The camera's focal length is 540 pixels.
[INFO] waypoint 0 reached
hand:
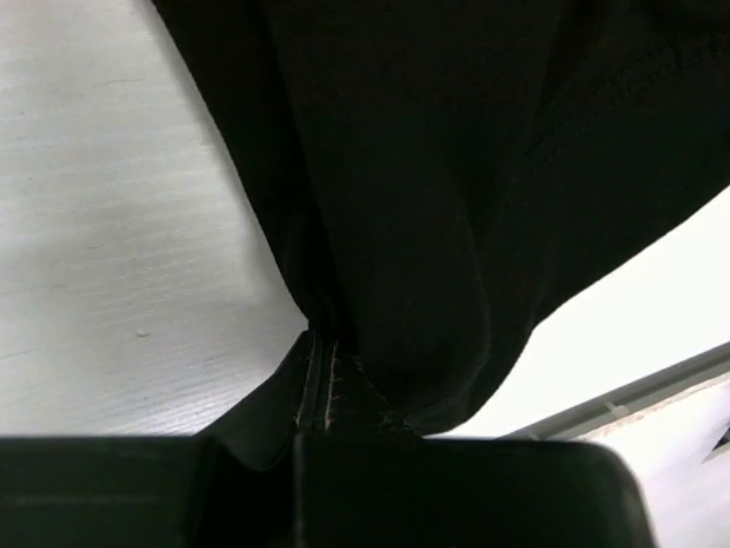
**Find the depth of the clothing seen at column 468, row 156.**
Approx. 6.0 inches.

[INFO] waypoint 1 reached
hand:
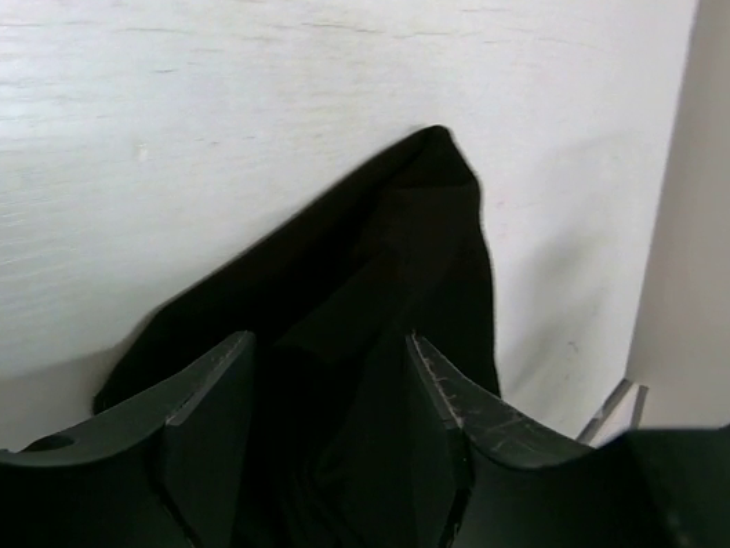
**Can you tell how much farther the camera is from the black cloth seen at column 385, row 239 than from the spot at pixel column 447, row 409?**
Approx. 4.9 inches.

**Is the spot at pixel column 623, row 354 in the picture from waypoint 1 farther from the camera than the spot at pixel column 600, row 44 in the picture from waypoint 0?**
Yes.

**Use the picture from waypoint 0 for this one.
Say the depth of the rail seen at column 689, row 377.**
Approx. 13.7 inches.

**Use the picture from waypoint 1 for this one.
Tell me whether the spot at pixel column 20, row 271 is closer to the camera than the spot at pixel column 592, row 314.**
Yes.

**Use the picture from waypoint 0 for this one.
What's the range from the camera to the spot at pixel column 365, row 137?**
Approx. 5.2 inches.

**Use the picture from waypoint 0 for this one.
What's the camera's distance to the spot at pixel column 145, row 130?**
Approx. 4.7 inches.

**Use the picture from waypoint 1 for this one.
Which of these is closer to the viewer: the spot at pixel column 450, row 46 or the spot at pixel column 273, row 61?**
The spot at pixel column 273, row 61.

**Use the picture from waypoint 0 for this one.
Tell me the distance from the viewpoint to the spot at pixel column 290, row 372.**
Approx. 4.4 inches.

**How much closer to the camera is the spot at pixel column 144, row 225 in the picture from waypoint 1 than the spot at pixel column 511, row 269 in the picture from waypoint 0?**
1.7 inches.

